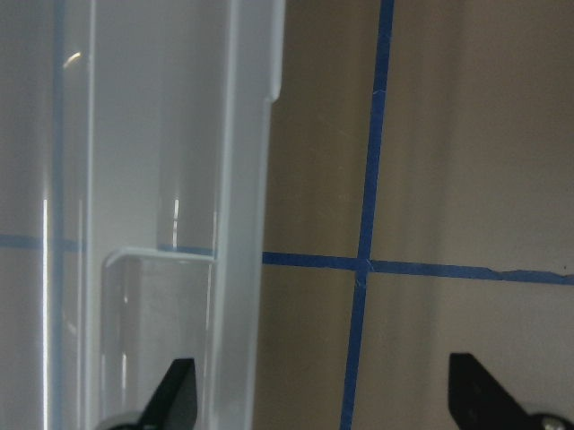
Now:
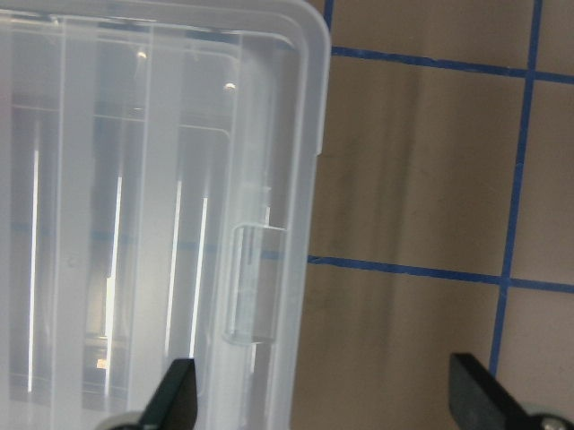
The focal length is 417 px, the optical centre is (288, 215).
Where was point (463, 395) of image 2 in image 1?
on the gripper
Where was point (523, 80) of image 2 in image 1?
out of view
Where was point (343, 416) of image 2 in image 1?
out of view
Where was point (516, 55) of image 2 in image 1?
out of view
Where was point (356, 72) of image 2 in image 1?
out of view
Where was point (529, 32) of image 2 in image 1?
out of view
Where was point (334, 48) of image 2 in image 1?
out of view
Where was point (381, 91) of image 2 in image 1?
out of view
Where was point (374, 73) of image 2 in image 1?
out of view
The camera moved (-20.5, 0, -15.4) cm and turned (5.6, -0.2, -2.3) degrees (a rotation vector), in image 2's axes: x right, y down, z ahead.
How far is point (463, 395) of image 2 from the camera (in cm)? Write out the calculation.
In image 1: it moves with the camera, so can't triangulate
Depth ≈ 13.4 cm
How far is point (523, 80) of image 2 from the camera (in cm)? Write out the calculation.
In image 1: out of view, so can't triangulate
Depth ≈ 48.0 cm
